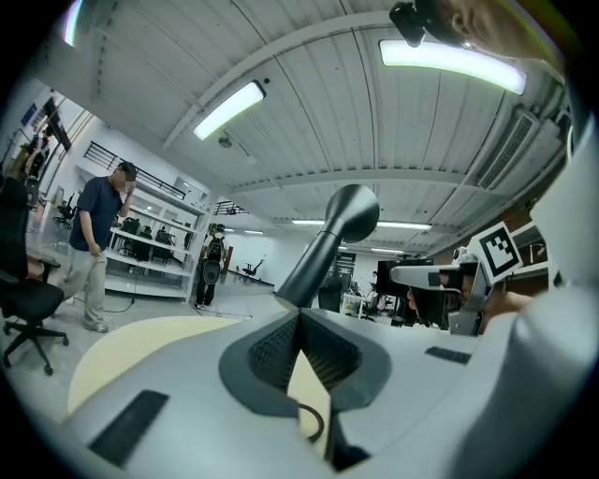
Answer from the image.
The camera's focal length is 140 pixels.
Ranking pixel [345, 257] and pixel [232, 157] by distance from the camera, which comes out farther? -> I think pixel [345, 257].
Checking: how far is pixel [314, 271] from my camera right now? -> It's 0.20 m away.
How far away from the viewer does pixel [227, 143] sit? -> Depth: 1.56 m.
Along the viewing direction, how far away is pixel [410, 149]? -> Maybe 1.44 m.
